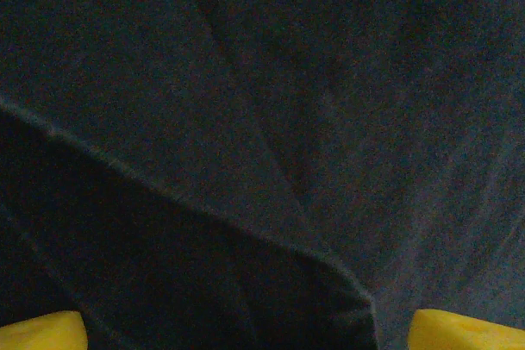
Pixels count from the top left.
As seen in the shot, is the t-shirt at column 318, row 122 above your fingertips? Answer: yes
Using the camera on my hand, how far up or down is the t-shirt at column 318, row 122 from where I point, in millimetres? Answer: 47 up
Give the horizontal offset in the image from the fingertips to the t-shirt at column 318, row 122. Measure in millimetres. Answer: 23 right
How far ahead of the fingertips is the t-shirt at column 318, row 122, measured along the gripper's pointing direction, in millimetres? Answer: 41
